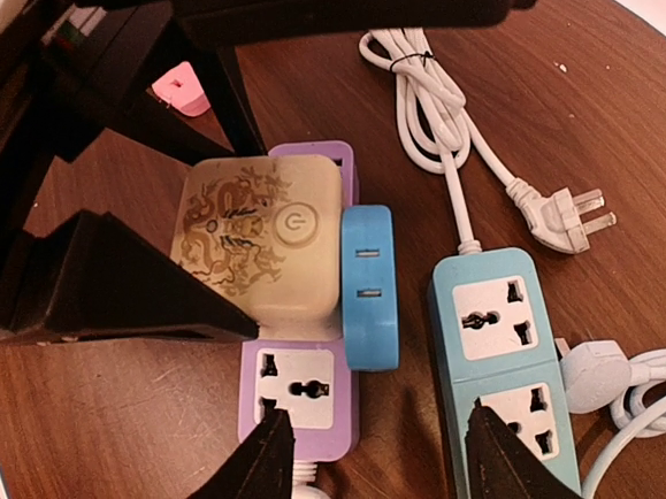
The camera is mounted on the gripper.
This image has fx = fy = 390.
A scan reads the image's pixels row by row starting from the top. Which does it reach first, the block @ [258, 233] or the teal strip @ [499, 350]?
the block
With x increasing rightward in the image, would sorting the list [the block @ [258, 233], the teal strip @ [499, 350]] by descending x leave it unchanged?
no
To extend this photo's scene beyond the teal strip @ [499, 350], continuing away from the gripper, should I add canvas on the right or left edge?
right
